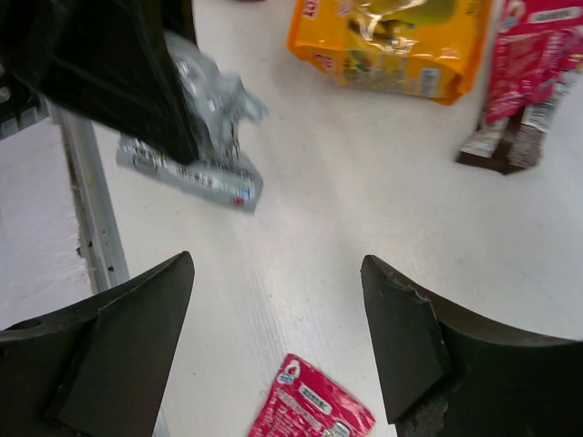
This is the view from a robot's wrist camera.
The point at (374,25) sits 10 inches from the camera.
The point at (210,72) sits 7 inches from the camera.
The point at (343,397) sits 12 inches from the camera.
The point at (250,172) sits 8 inches from the camera.
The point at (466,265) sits 12 inches from the camera.
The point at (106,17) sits 6 inches from the camera.
